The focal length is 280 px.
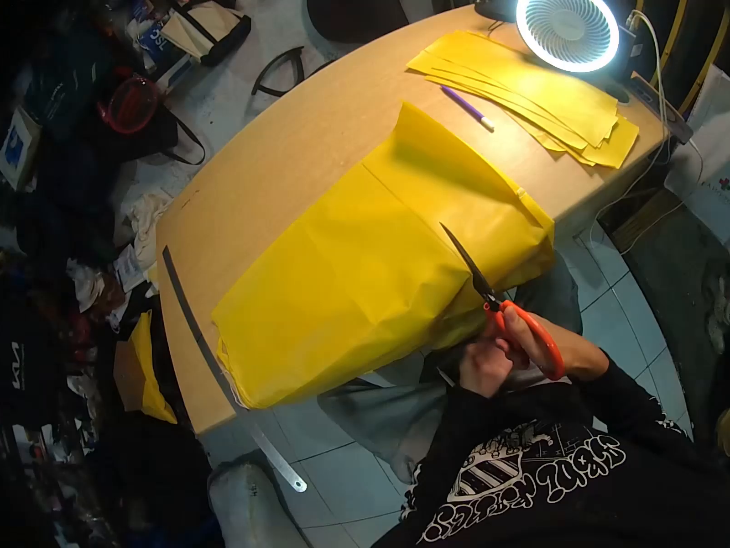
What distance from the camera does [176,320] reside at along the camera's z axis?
507 millimetres

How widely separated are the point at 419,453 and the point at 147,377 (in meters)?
1.275

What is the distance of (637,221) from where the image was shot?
61.8cm

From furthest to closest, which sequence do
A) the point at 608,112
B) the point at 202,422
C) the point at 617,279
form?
1. the point at 617,279
2. the point at 202,422
3. the point at 608,112

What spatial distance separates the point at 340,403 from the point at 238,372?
0.911 ft

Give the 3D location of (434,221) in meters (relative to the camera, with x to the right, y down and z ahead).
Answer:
(0.083, -0.064, 0.329)

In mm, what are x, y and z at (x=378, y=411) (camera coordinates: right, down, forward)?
(22, 292, 545)

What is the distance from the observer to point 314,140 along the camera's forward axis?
45.5 centimetres

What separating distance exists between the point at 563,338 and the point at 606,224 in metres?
1.096

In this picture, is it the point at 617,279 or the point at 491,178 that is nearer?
the point at 491,178

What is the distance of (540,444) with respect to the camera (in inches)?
9.34

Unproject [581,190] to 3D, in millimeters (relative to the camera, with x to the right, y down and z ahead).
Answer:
(286, -117, 282)

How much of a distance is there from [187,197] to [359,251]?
531mm

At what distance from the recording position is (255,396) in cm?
39.0

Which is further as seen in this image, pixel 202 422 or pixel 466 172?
pixel 202 422

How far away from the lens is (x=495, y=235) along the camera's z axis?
304mm

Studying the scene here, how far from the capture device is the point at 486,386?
36.7cm

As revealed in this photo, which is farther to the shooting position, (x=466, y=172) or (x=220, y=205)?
(x=220, y=205)

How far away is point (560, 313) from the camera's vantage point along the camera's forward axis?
480 mm

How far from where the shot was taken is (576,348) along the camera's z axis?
0.709 feet

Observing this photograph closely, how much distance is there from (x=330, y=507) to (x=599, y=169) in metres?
1.565

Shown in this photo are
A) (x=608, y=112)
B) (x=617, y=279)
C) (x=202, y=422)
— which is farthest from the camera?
(x=617, y=279)

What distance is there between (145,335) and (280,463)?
1181 mm
